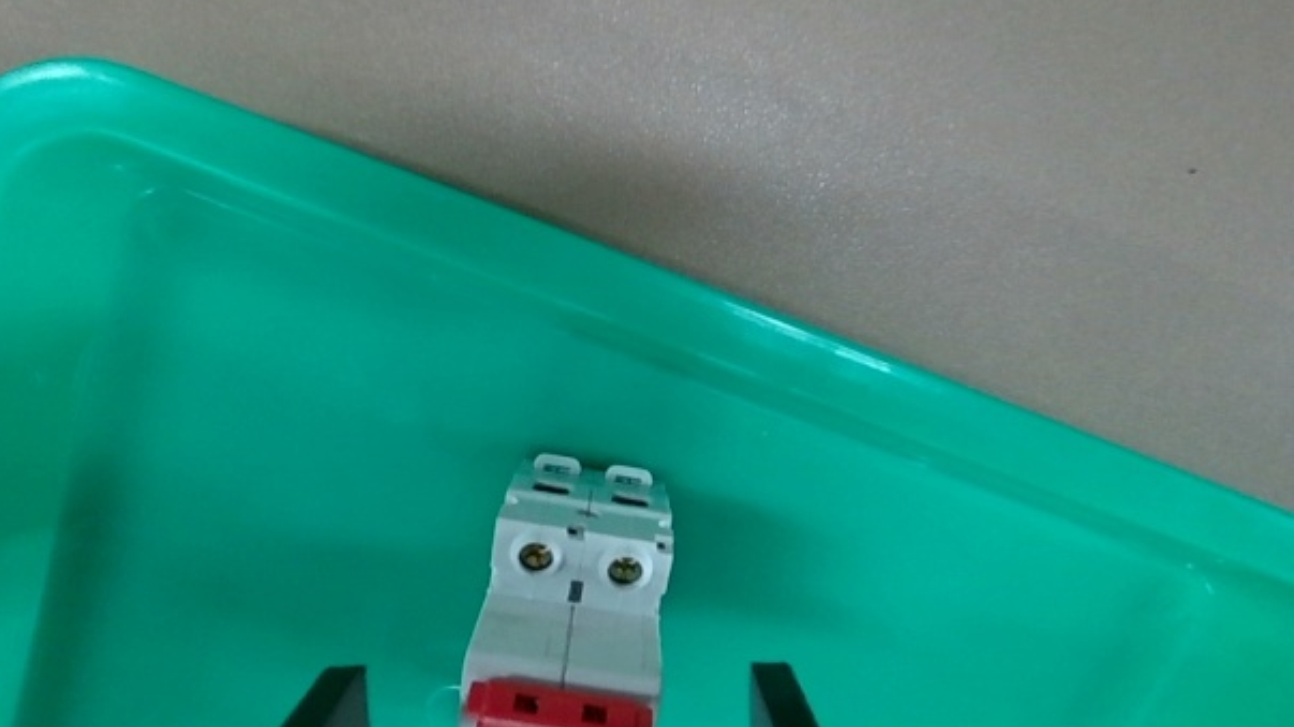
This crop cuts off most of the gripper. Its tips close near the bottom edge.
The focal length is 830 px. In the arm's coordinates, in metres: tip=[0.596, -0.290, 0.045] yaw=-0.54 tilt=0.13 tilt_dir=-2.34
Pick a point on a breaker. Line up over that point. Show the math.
Breaker: at (561, 661)
Spot straight below the gripper: (557, 693)
Gap right in the picture ≈ 0.001 m
Gap up in the picture ≈ 0.016 m
Picture right, in the arm's axes = (cos(yaw), sin(yaw)) = (cos(-0.54), sin(-0.54)) = (0.858, -0.514)
Picture up, in the arm's axes = (-sin(yaw), cos(yaw)) = (0.514, 0.858)
Move = gap right × picture right + gap up × picture up = 0.001 × (0.858, -0.514) + 0.016 × (0.514, 0.858) = (0.009, 0.013) m
Target = tip + move = (0.596, -0.290) + (0.009, 0.013) = (0.605, -0.277) m
Distance to move = √(0.009² + 0.013²) = 0.016 m
Lined up before the move (within 0.02 m)? 0.016 < 0.02, so yes
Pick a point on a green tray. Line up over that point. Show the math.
Green tray: at (247, 367)
Spot straight below the gripper: (557, 693)
Gap right in the picture ≈ -0.078 m
Gap up in the picture ≈ 0.056 m
Picture right, in the arm's axes = (cos(yaw), sin(yaw)) = (cos(-0.54), sin(-0.54)) = (0.858, -0.514)
Picture up, in the arm's axes = (-sin(yaw), cos(yaw)) = (0.514, 0.858)
Move = gap right × picture right + gap up × picture up = -0.078 × (0.858, -0.514) + 0.056 × (0.514, 0.858) = (-0.038, 0.088) m
Target = tip + move = (0.596, -0.290) + (-0.038, 0.088) = (0.558, -0.202) m
Distance to move = √((-0.038)² + 0.088²) = 0.096 m
Lined up before the move (within 0.02 m)? 0.096 ≥ 0.02, so no
